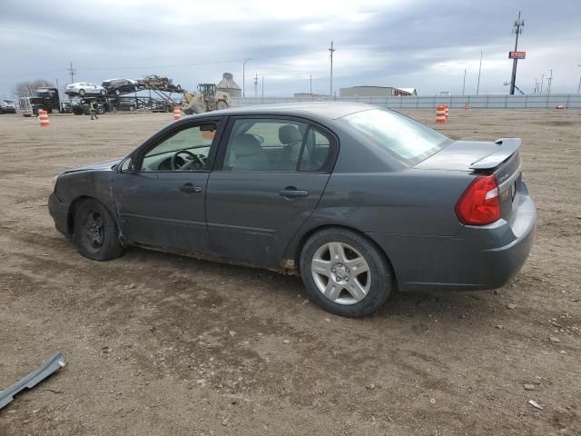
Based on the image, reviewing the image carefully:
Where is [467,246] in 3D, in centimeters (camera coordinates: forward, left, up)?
(300, -114, -18)

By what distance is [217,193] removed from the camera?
3934mm

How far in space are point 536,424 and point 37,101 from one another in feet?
163

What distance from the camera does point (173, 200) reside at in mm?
4211

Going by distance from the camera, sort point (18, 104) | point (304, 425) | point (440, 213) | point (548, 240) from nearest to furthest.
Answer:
1. point (304, 425)
2. point (440, 213)
3. point (548, 240)
4. point (18, 104)

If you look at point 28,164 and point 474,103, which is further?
point 474,103

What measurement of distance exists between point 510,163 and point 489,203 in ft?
2.02

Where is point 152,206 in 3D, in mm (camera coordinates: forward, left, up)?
(4363, 1283, 106)

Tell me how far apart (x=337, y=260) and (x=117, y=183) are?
2.43 meters

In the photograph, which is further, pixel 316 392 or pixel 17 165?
pixel 17 165

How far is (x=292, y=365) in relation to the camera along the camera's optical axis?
3.01 meters

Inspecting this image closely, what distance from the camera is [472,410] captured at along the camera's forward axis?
8.34ft

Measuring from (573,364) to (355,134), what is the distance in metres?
2.07

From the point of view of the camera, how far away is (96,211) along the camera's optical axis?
4.90m

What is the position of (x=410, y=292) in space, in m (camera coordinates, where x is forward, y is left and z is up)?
(3.96, -1.02, -0.63)

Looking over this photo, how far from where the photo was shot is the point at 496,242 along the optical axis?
2984 mm

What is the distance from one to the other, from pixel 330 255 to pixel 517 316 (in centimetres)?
147

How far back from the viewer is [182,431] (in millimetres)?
2475

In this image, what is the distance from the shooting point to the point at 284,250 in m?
3.72

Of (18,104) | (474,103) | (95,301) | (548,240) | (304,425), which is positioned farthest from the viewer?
(18,104)

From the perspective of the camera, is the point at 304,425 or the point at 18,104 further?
the point at 18,104

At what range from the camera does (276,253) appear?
12.4 feet

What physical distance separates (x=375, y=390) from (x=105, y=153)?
13.2 meters
